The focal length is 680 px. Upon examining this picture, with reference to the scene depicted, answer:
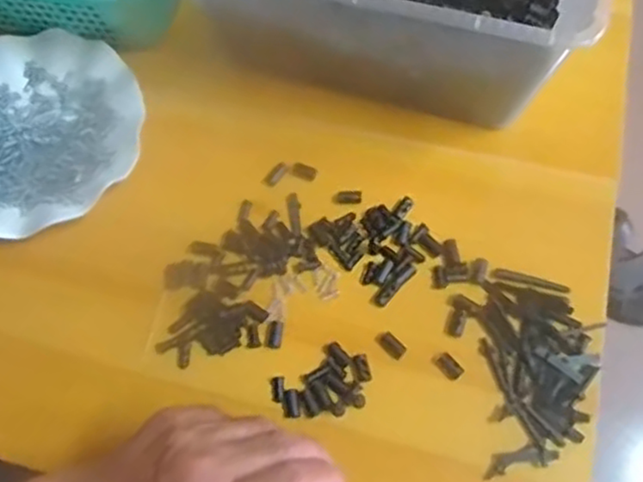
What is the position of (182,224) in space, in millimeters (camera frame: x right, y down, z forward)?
(-103, -13, 499)

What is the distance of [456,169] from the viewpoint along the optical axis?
524 mm

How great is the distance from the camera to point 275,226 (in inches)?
19.81

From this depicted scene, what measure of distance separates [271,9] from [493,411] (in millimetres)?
326

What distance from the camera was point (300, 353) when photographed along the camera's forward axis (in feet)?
1.53

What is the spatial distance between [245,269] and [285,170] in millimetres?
84

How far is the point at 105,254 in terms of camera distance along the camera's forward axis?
49.1cm

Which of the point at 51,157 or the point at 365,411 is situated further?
the point at 51,157

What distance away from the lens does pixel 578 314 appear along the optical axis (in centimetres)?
47.1

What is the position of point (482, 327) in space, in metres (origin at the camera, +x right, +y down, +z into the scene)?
(0.111, 0.059, 0.472)

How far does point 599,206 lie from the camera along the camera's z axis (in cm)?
50.6

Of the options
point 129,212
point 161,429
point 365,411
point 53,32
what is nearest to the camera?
point 161,429

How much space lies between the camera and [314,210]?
0.51m

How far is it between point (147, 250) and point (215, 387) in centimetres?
11.1

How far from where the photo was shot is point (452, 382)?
18.16 inches

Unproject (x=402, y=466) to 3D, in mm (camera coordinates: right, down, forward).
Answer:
(51, 143, 444)

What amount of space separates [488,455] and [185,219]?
26.3 cm

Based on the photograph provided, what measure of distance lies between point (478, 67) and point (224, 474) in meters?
0.32

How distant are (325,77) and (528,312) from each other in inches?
9.62

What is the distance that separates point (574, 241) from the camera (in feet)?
1.62

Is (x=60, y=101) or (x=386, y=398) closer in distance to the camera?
(x=386, y=398)

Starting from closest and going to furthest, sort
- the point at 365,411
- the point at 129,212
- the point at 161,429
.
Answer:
the point at 161,429 < the point at 365,411 < the point at 129,212
